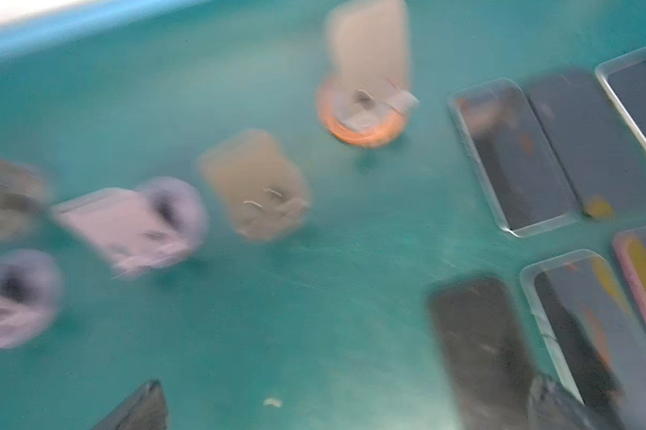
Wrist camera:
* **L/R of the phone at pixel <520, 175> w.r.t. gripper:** right
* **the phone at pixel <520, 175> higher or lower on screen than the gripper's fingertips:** higher
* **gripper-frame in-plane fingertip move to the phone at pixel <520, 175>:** right: 6.9 inches / down: 2.3 inches
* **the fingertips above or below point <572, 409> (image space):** above
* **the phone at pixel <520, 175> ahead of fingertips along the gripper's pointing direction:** 10.0 inches
